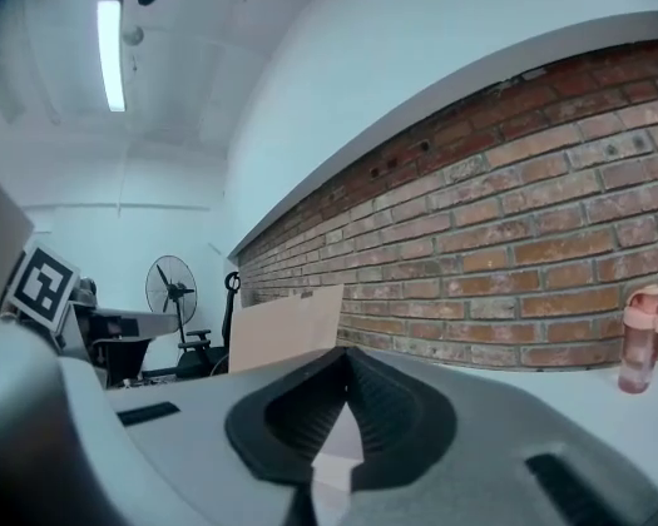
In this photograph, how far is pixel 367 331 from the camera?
65.9 centimetres

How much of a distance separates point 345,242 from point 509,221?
21.53 inches

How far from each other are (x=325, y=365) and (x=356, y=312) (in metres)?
0.635

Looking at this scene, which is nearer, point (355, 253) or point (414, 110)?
point (414, 110)

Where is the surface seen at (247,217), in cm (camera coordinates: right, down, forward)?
(-63.6, -34.9, 139.1)

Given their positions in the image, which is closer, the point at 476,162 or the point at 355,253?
the point at 476,162

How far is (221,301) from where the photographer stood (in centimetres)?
226.3

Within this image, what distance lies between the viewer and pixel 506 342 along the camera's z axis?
1.009 feet

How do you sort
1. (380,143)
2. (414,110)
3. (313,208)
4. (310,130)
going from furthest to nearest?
(313,208) → (310,130) → (380,143) → (414,110)

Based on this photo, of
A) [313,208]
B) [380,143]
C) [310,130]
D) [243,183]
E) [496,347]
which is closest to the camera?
[496,347]

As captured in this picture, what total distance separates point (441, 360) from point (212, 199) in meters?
2.980

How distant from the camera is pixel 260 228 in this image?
1309 mm

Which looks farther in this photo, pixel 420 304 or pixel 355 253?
pixel 355 253

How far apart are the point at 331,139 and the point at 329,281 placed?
565 millimetres

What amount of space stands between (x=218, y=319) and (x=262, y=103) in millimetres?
2392

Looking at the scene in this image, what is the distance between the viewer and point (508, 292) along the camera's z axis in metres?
0.311

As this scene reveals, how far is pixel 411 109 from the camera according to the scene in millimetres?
363

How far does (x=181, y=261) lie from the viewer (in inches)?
70.08

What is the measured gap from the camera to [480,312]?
1.187 ft

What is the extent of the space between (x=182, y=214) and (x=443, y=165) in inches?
112.29

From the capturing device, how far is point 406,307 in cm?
53.0

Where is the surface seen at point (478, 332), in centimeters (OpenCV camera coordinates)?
(35.8, 17.5, 36.5)

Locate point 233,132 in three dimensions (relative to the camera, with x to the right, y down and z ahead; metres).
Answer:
(-1.352, -1.777, 2.146)
